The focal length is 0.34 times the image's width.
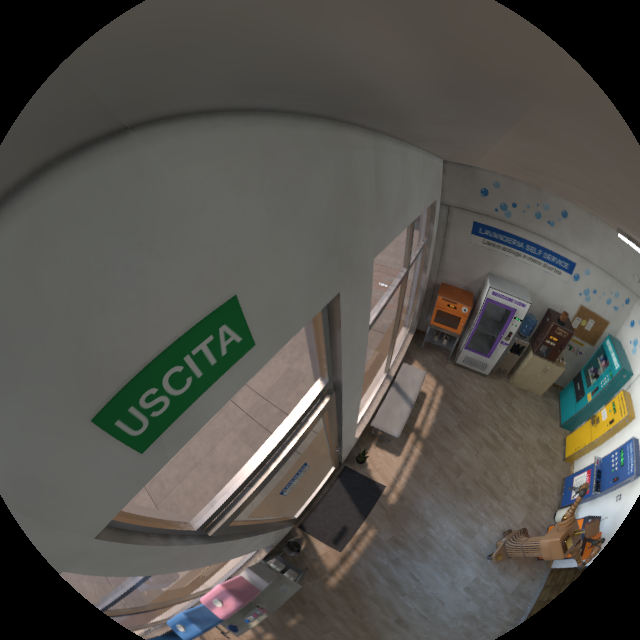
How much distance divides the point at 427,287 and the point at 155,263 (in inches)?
158.05

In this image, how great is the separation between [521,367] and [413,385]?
2.27 meters

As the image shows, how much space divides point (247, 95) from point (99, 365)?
431 millimetres

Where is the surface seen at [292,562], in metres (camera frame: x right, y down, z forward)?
(-0.338, 2.976, 1.483)

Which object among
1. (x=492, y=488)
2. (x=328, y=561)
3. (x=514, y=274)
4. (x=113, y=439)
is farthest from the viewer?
(x=514, y=274)

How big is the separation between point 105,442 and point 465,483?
3629mm

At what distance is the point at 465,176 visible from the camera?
2.12m

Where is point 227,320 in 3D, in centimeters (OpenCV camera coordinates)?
(-17.6, 0.1, 39.4)

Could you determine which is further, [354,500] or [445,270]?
[445,270]

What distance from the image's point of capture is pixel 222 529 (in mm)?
617

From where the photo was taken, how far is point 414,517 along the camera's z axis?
1806 mm

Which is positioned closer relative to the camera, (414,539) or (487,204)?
(414,539)

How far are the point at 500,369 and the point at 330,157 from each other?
175.64 inches

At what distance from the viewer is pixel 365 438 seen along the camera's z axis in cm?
280.7

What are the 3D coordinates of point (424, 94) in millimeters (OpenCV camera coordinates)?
(153, -330, 171)

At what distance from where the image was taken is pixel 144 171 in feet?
0.57

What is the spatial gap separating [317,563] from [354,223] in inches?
132.78

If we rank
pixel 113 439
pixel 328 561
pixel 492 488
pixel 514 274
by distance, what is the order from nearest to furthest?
pixel 113 439, pixel 328 561, pixel 492 488, pixel 514 274

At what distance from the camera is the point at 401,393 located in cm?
284.5

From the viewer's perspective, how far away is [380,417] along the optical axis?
2.62 metres

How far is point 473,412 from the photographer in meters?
2.78

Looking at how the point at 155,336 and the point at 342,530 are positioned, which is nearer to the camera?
the point at 155,336

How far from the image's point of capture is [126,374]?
0.788 ft
